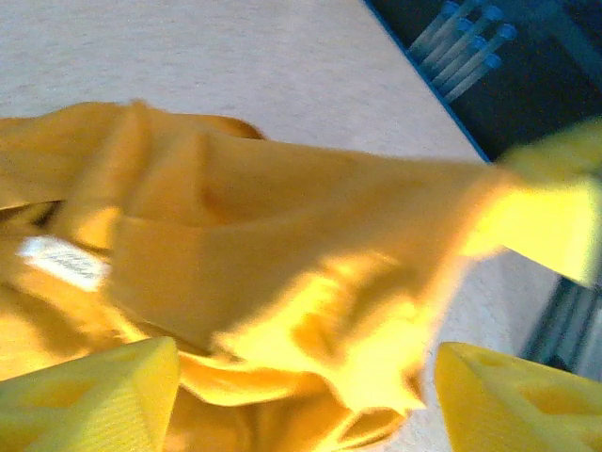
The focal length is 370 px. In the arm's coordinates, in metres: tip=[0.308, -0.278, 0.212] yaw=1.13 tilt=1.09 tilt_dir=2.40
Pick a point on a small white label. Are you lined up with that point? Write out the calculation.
Small white label: pixel (55, 256)
Going straight down, the gripper lands at: (160, 408)
Error right in the picture: about -0.080 m
Error up in the picture: about 0.064 m
Picture right, in the arm's axes = (cos(yaw), sin(yaw)) = (cos(1.13), sin(1.13)) = (0.427, 0.904)
Picture up, in the arm's axes = (-sin(yaw), cos(yaw)) = (-0.904, 0.427)
Move = error right * picture right + error up * picture up = -0.080 * (0.427, 0.904) + 0.064 * (-0.904, 0.427) = (-0.092, -0.045) m
New position = tip + move = (0.308, -0.278) + (-0.092, -0.045) = (0.216, -0.323) m
Length of the move = sqrt((-0.092)^2 + (-0.045)^2) = 0.102 m
Lined up (within 0.02 m)? 0.102 >= 0.02, so no
